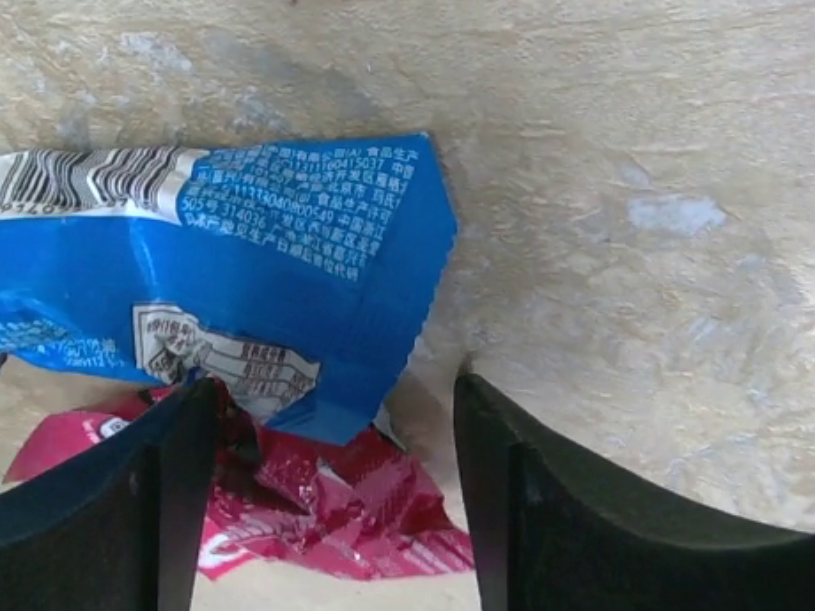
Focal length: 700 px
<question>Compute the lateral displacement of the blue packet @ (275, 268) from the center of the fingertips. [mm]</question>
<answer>Left by 9 mm</answer>
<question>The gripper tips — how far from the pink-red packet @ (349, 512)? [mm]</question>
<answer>Approximately 26 mm</answer>
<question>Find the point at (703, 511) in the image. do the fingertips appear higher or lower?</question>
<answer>Higher</answer>
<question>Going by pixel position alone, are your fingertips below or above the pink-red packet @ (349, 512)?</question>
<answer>Above</answer>
